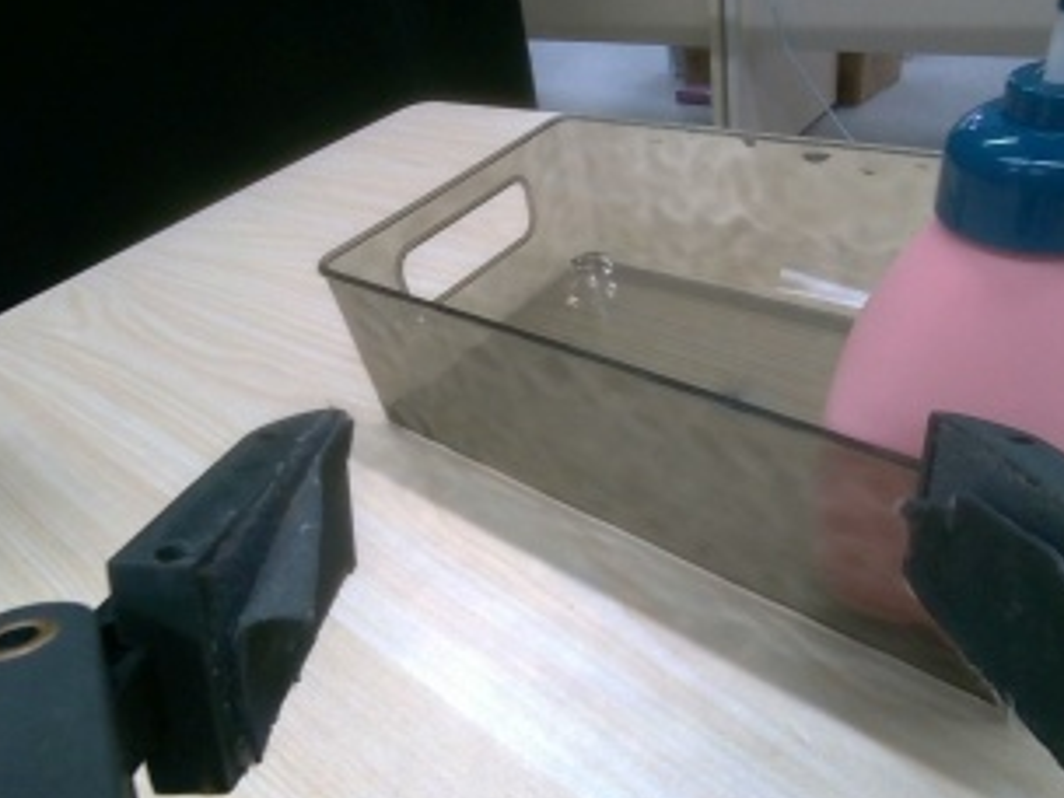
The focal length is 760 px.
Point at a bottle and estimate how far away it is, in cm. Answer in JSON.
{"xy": [1009, 334], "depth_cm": 14.7}
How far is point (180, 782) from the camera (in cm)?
6.9
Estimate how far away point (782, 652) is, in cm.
21.4
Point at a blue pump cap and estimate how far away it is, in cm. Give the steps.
Pixel: (1062, 148)
Endpoints: (1053, 85), (1053, 257)
Apparent size = 257 - 85 = 172 px
Real size ≈ 3.0 cm
Distance = focal length × real size / apparent size = 760 × 3.0 / 172 = 13.3 cm
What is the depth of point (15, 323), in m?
0.48
